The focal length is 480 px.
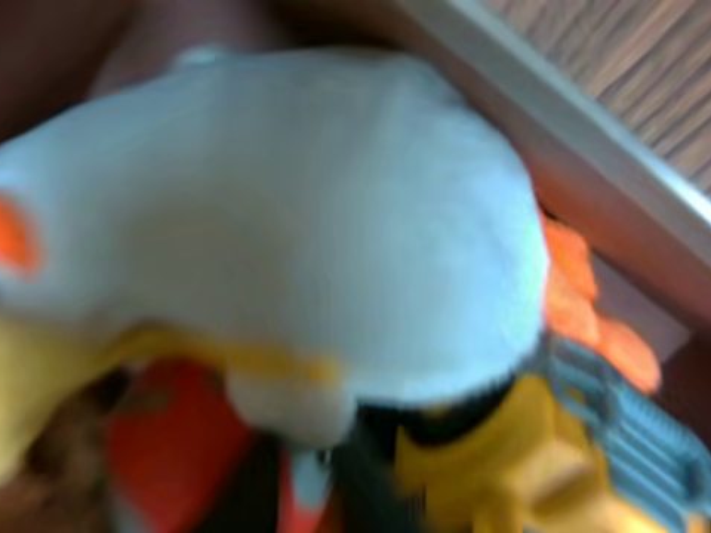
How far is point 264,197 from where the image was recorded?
0.090m

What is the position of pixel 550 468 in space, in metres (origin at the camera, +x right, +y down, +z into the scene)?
(0.037, 0.039, 0.095)

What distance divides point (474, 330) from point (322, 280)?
0.031 meters

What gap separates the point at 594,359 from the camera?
0.110 m

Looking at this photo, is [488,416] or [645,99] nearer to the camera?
[488,416]

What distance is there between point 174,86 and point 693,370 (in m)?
0.173

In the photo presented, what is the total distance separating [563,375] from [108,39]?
0.443 feet

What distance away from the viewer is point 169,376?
9.9 cm

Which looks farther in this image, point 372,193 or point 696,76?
point 696,76

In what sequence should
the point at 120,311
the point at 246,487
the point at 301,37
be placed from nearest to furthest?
the point at 246,487, the point at 120,311, the point at 301,37

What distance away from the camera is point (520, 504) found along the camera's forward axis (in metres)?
0.095

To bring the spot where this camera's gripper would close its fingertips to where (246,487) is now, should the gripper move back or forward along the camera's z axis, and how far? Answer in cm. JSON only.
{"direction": "back", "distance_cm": 3.0}

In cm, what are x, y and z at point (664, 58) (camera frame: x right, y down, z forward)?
(8.0, -5.4, 13.2)

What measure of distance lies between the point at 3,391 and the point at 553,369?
10.8 cm

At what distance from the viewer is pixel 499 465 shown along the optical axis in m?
0.097

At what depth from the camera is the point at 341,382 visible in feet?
0.284

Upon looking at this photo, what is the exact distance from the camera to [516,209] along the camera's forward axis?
0.099 m

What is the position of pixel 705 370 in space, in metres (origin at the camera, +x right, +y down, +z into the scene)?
(0.110, 0.033, 0.161)

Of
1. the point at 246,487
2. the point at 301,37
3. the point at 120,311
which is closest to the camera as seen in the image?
the point at 246,487

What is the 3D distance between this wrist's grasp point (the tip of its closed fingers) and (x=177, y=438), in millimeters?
28

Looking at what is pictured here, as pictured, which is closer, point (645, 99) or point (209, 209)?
point (209, 209)

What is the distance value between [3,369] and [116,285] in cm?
2.5

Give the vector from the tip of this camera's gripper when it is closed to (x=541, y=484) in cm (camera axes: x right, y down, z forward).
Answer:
(4.5, 0.8, 0.0)

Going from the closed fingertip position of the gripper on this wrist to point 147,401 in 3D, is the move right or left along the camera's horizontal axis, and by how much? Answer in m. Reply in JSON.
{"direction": "left", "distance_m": 0.036}

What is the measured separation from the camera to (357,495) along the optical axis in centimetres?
6.4

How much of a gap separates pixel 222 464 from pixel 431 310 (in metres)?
0.051

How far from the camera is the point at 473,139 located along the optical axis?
0.100 meters
